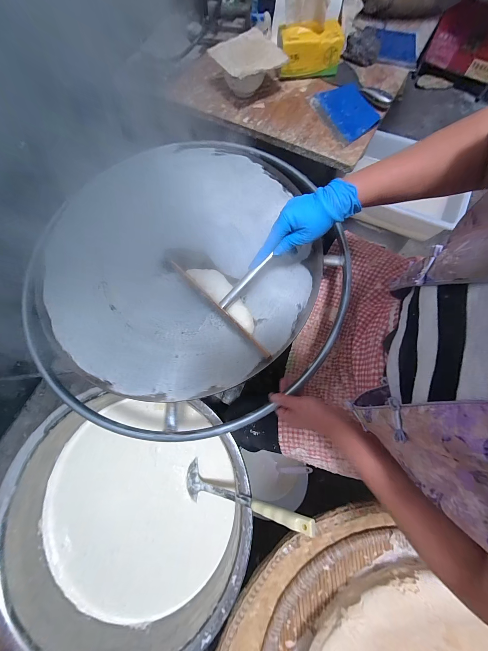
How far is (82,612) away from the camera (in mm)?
504

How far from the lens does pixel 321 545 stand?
0.483 meters

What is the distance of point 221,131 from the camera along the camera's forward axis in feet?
2.093

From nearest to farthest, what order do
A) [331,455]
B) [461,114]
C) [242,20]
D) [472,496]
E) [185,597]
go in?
1. [472,496]
2. [331,455]
3. [185,597]
4. [242,20]
5. [461,114]

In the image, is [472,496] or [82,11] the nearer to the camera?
[472,496]

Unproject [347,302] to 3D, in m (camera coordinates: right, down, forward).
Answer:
(0.210, -0.048, 0.476)

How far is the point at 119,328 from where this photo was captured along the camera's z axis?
1.446 ft

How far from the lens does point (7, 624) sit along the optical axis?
0.440 m

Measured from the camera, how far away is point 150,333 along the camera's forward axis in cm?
43.5

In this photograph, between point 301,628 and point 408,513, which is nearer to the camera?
point 408,513

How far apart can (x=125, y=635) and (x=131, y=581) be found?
0.079 meters

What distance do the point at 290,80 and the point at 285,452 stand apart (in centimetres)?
94.9

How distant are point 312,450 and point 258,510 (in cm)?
16.1

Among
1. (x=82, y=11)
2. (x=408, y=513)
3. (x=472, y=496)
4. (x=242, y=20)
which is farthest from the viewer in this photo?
(x=82, y=11)

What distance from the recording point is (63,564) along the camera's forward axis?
0.542m

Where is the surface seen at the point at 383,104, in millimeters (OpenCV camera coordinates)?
(353, -557, 590)

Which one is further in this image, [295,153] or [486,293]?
[295,153]

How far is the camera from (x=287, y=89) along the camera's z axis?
0.645 metres

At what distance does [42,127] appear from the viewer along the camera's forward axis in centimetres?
88.5

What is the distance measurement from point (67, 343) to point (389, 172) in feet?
1.946

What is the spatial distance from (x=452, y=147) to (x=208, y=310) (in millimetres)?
412

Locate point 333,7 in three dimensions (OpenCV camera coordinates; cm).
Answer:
(28.1, -99.4, 73.3)

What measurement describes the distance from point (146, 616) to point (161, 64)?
4.626 ft
